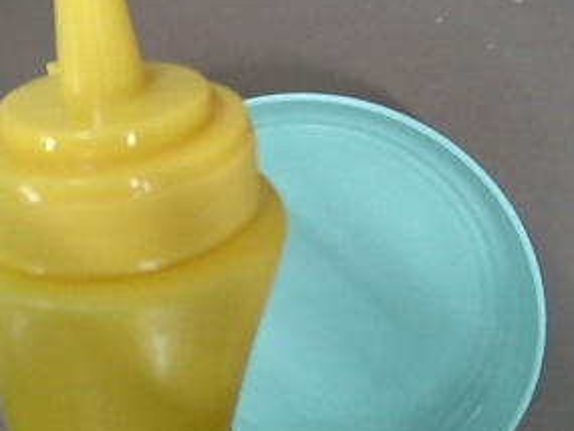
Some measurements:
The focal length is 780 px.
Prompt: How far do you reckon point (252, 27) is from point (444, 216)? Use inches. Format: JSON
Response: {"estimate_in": 4.5}

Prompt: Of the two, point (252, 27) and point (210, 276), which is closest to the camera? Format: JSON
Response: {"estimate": "point (210, 276)"}

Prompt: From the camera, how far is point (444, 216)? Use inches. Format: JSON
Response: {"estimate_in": 13.4}

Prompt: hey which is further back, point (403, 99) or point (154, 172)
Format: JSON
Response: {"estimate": "point (403, 99)"}

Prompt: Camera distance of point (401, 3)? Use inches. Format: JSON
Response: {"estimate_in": 12.7}

